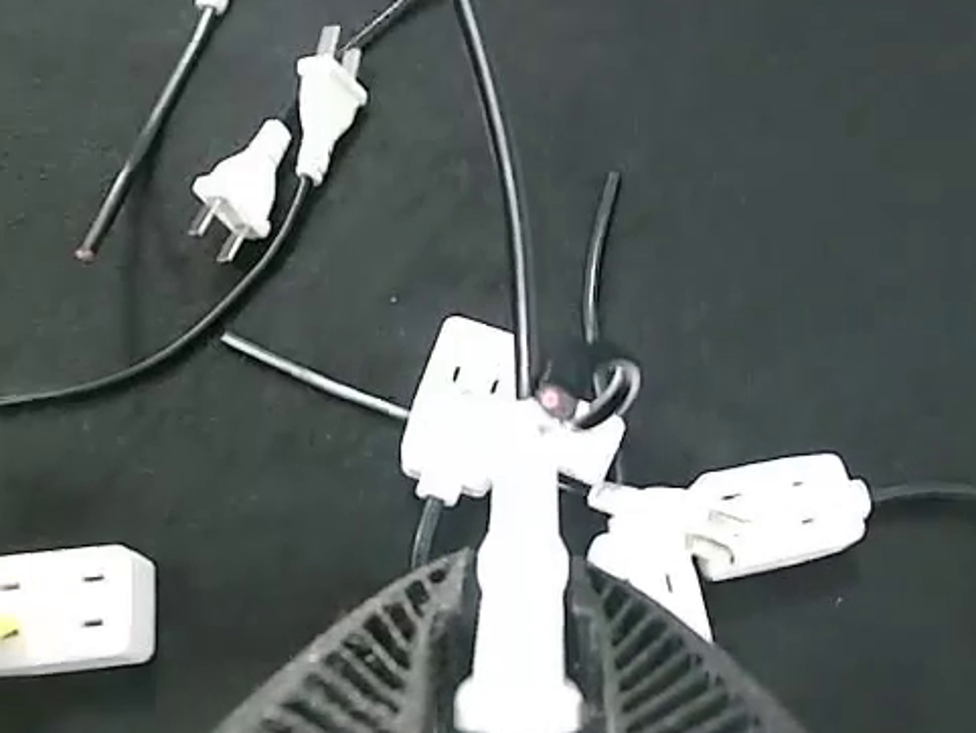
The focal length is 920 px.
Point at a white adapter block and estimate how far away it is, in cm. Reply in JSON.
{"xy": [82, 604], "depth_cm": 23.9}
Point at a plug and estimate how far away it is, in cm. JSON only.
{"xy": [239, 191], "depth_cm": 29.1}
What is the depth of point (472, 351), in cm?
27.7
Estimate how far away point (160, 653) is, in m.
0.259
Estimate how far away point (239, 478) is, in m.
0.276
